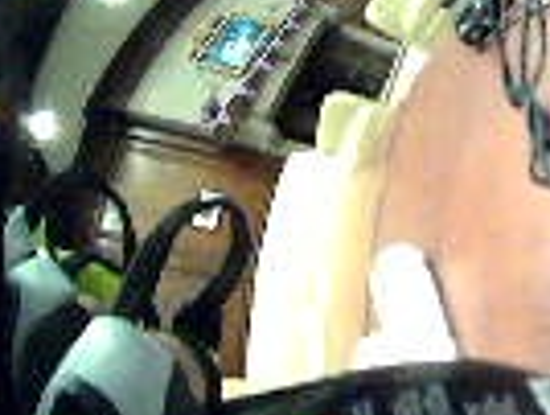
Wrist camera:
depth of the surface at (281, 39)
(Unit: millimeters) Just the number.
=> 3695
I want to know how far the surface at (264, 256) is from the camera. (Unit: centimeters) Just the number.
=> 202.7
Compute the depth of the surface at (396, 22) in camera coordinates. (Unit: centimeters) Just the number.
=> 146.6
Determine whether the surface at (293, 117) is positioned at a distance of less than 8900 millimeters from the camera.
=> yes
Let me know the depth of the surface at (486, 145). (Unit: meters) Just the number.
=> 0.192
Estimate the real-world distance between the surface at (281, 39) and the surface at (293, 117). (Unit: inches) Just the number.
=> 38.9
